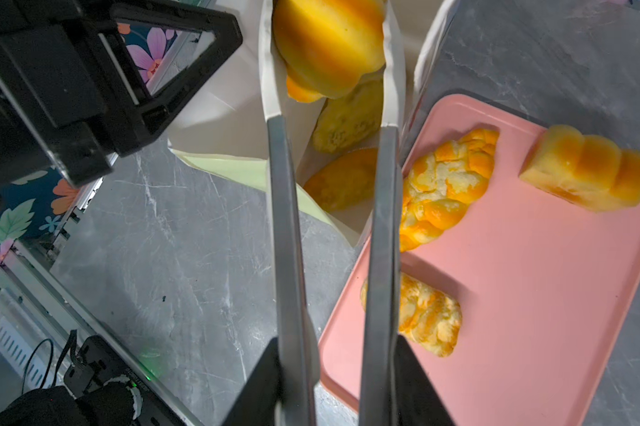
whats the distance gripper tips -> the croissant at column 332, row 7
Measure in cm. 11.3 centimeters
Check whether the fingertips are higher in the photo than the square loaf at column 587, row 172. no
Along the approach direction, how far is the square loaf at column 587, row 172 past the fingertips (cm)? 20.3 centimeters
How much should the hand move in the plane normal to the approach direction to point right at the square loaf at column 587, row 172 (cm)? 24.6 centimeters to the right and 4.3 centimeters down
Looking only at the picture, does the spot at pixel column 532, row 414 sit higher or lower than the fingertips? lower
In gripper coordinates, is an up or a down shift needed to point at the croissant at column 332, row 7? up
